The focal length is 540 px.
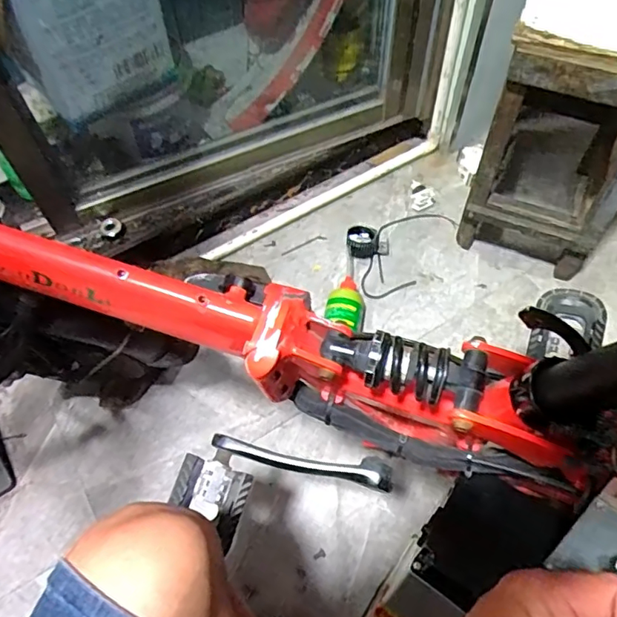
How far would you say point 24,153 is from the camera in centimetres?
80.2

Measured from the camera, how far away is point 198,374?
0.870 metres

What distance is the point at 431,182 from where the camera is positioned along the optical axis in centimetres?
108.2

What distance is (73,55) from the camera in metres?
0.755

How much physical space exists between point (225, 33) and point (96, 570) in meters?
1.253

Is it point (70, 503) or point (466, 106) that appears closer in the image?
point (70, 503)

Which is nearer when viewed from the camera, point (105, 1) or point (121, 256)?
point (105, 1)

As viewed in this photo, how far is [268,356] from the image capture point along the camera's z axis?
37.8cm

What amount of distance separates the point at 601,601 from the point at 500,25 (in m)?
0.951

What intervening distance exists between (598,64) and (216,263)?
77.0cm

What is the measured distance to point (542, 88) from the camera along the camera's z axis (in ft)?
3.299

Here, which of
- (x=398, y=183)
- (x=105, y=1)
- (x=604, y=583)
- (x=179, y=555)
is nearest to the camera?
(x=604, y=583)

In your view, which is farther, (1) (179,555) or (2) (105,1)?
(2) (105,1)

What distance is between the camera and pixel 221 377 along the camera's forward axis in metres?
0.864

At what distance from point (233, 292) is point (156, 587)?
0.206m

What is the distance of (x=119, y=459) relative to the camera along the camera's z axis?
81.5 centimetres

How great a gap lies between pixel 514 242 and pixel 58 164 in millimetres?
804

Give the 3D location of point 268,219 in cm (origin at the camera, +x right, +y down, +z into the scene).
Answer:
(-7.8, -17.3, 104.4)

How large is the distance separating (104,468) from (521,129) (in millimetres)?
955

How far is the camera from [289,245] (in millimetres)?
1011

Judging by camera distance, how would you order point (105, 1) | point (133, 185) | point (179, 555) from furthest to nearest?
point (133, 185), point (105, 1), point (179, 555)

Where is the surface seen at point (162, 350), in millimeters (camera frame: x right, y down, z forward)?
(-185, 53, 680)

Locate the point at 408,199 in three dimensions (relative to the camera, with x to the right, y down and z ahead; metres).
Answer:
(0.196, -0.214, 1.054)
